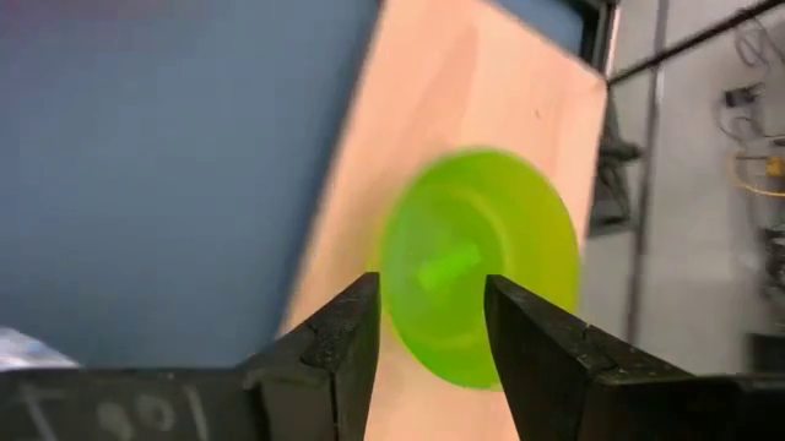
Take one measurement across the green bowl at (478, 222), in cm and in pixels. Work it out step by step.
Actual size ≈ 11.7 cm
Edge pixels: (401, 337), (553, 188)
Apparent size = √((553 − 401)² + (337 − 188)²) = 213 px
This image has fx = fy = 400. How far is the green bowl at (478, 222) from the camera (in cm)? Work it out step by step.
Depth = focal length × actual size ÷ apparent size = 400 × 11.7 ÷ 213 = 22.0 cm
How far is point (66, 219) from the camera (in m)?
0.205
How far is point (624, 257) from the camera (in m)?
1.589
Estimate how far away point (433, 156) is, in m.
0.248
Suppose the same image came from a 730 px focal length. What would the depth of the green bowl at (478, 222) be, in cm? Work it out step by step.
Depth = focal length × actual size ÷ apparent size = 730 × 11.7 ÷ 213 = 40.1 cm
